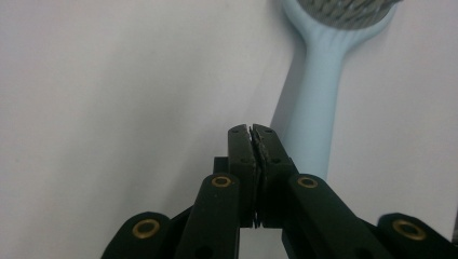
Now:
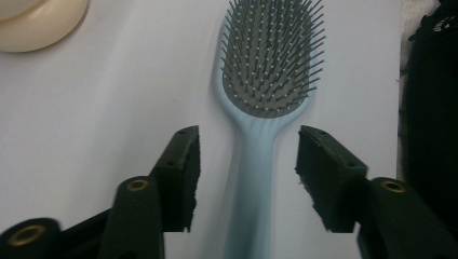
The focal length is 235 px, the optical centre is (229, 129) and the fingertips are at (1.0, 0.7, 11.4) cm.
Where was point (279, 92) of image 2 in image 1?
[358, 0]
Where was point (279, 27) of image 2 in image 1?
out of view
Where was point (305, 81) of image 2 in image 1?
out of view
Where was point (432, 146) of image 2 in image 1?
out of view
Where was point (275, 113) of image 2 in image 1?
[351, 25]
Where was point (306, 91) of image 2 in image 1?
[392, 1]
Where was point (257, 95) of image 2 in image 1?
[333, 1]
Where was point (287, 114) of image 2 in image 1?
[364, 28]
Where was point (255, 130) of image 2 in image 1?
[324, 41]
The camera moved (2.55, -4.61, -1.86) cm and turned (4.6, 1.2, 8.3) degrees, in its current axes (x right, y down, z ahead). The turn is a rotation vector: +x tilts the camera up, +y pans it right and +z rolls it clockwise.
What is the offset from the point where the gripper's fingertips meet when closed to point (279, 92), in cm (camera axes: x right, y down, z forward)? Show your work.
Same point in image 1: (358, 0)
Lens distortion: small
Without the rotation = (358, 0) rotated by (-4.6, -1.2, -8.3) degrees = (329, 9)
Shift in y = 9 - 92 = -83 px
Pixels from centre = 9 - 129 = -120 px
Depth = (focal length * move down - pixels from centre * move ahead) / shift = (235 * (-4.61) - (-120) * (-1.86)) / (-83) = (-1083.35 - 223.2) / (-83) = -1306.55 / (-83) = 15.7 cm
Right of the camera = (x - centre x) * depth / focal length = (279 - 229) * 15.7 / 235 = 3.3 cm
Down from the camera = (y - centre y) * depth / focal length = (92 - 129) * 15.7 / 235 = -2.5 cm
Offset = (right, down, depth) - fingertips = (3.3, -2.5, 15.7) - (1.0, 0.7, 11.4) = (2.3, -3.2, 4.3) cm
Between the fingers? no
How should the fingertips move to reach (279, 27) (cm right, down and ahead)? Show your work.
Same point in image 1: out of view, so can't triangulate
Depth by eye ≈ 16.5 cm
Right of the camera = (x - centre x) * depth / focal length = (279 - 229) * 16.5 / 235 = 3.5 cm
Down from the camera = (y - centre y) * depth / focal length = (27 - 129) * 16.5 / 235 = -7.2 cm
Offset = (right, down, depth) - fingertips = (3.5, -7.2, 16.5) - (1.0, 0.7, 11.4) = (2.5, -7.9, 5.1) cm
Between the fingers? no
